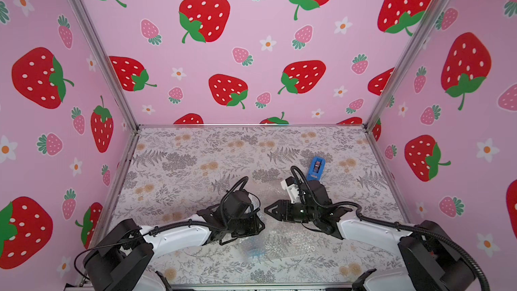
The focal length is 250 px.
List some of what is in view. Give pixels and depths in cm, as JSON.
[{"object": "blue plastic wine glass", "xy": [253, 250], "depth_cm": 78.2}]
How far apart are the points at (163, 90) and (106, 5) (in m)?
0.370
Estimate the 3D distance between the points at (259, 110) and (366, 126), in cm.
56.1
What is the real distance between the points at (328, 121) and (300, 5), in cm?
60.5
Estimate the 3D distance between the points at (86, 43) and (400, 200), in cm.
138.1
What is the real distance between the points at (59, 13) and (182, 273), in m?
0.912
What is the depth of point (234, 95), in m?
1.151
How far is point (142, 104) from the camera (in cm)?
117.3
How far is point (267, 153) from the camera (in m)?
1.135
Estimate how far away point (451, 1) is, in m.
0.805
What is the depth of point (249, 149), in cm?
114.9
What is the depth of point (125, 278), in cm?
42.2
